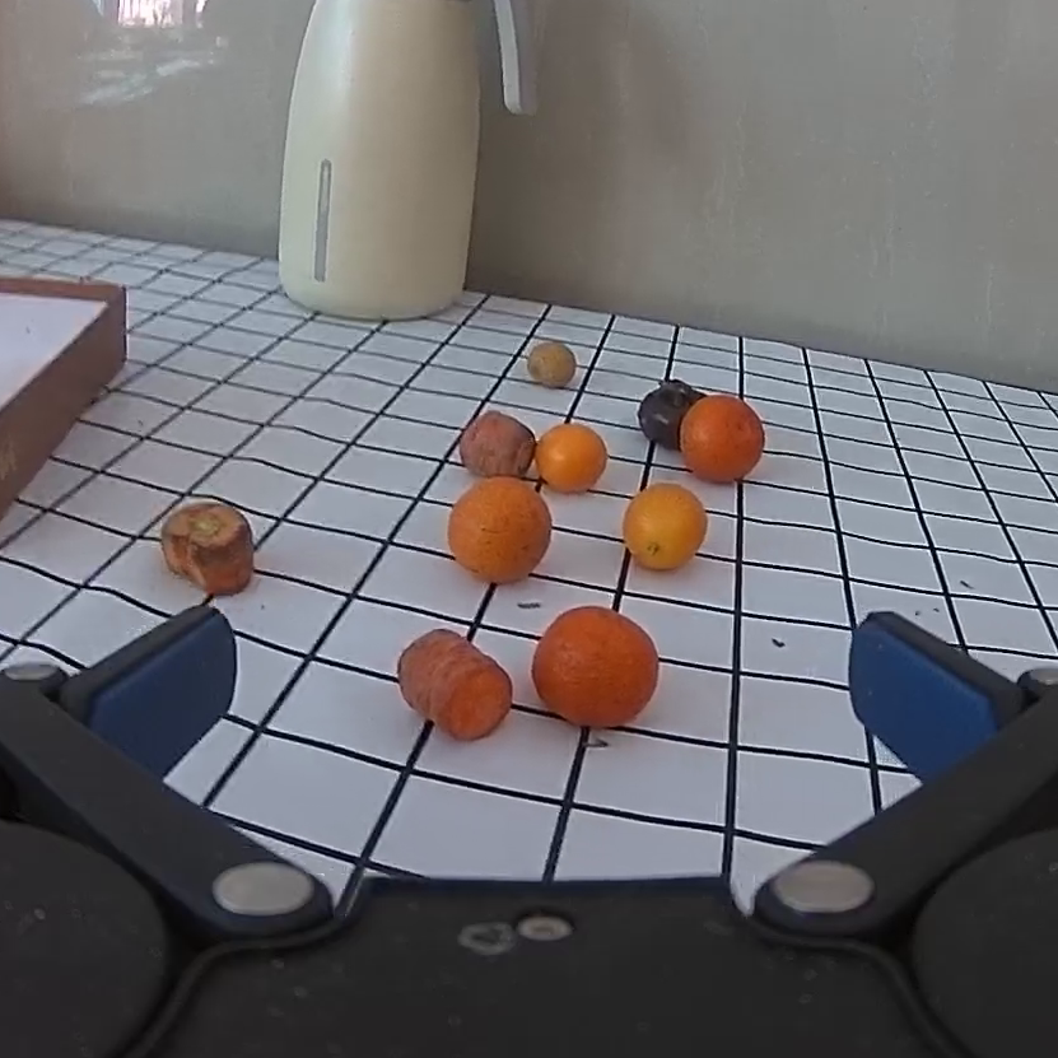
The distance between the lens and the small orange is 43.6 cm.
The span of the carrot chunk from edge to edge is 3.7 cm.
The segment joining the small yellowish fruit at pixel <550, 360> and the dark fruit at pixel <667, 414> has a length of 9.2 cm.
